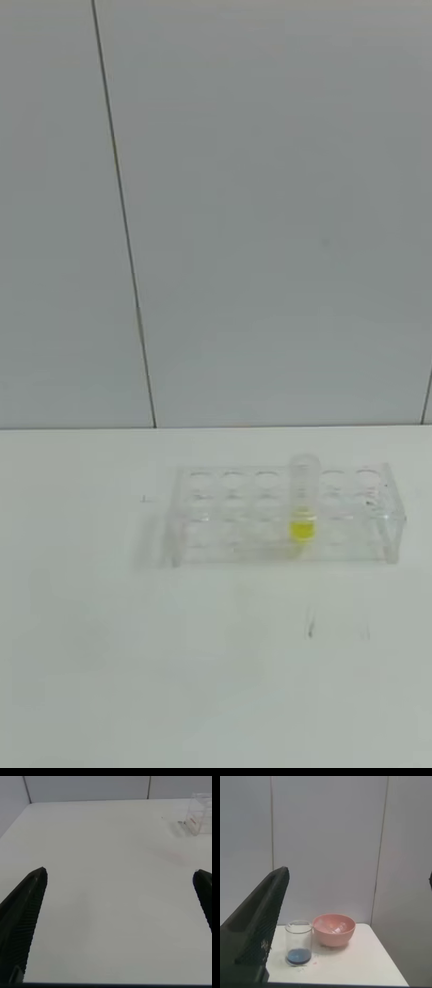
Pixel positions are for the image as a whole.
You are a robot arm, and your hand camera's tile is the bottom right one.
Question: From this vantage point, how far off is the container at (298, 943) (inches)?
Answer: 20.7 in

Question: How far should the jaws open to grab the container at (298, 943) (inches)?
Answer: 2.8 in

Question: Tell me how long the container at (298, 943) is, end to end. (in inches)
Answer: 5.1 in

